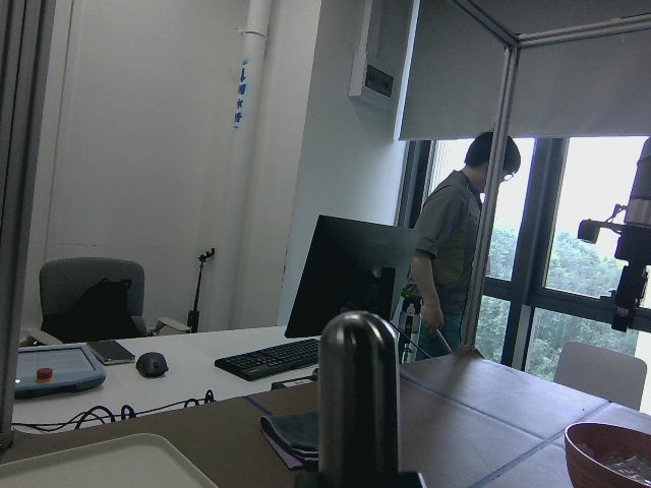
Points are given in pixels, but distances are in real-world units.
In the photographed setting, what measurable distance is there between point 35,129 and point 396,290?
3.306 ft

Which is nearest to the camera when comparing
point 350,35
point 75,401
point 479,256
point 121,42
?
point 75,401

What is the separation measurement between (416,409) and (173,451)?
1.576 ft

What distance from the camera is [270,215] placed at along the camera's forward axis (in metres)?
2.541

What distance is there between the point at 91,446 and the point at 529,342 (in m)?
2.476

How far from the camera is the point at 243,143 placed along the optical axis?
2.629 meters

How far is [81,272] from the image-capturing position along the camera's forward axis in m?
1.883

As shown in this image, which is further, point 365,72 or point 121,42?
point 365,72

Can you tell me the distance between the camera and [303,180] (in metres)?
2.460

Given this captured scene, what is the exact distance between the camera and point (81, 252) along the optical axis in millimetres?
2315

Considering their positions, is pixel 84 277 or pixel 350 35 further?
pixel 350 35

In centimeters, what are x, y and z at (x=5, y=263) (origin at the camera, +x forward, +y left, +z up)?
(55.4, 37.7, -2.0)

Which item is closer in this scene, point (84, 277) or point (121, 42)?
point (84, 277)

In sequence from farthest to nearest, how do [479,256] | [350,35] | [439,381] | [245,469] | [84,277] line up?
[350,35] > [84,277] > [479,256] > [439,381] > [245,469]

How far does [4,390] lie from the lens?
579 millimetres

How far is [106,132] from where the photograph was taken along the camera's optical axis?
2.329 meters

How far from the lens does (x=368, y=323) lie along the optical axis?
0.123m

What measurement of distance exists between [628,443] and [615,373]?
1.529 metres

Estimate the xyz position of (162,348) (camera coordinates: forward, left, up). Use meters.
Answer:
(1.378, 0.477, -0.295)

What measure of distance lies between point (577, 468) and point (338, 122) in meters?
2.222

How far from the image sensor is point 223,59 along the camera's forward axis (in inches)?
106.84

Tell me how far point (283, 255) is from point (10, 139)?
6.320ft

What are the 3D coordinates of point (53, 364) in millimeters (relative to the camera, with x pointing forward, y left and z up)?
(1059, 612, -264)
